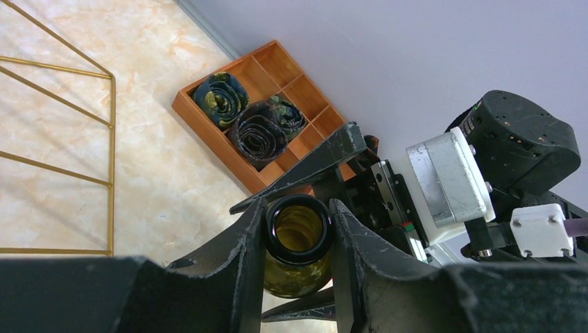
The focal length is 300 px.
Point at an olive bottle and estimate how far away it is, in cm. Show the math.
Position in the image: (299, 232)
Edges: (266, 246), (330, 246)
Size in the image = 330 - 266 = 64 px
Physical size ≈ 2.3 cm
Depth = focal length * physical size / size in the image = 300 * 2.3 / 64 = 10.8 cm
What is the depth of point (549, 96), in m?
0.455
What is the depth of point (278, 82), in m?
0.608
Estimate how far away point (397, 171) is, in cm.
20.9
